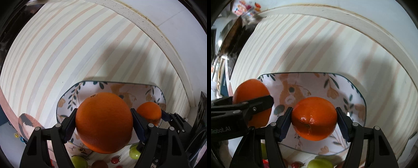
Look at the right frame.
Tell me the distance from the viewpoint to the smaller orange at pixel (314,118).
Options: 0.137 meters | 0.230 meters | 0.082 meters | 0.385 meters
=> 0.082 meters
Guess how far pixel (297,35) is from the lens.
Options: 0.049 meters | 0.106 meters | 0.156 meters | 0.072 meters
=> 0.156 meters
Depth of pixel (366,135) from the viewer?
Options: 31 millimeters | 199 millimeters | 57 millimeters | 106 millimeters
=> 57 millimeters
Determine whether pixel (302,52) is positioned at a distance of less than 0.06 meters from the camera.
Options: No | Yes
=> No
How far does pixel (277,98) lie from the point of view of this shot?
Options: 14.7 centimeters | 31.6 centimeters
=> 14.7 centimeters
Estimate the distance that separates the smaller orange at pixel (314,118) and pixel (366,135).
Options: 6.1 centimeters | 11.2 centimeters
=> 6.1 centimeters
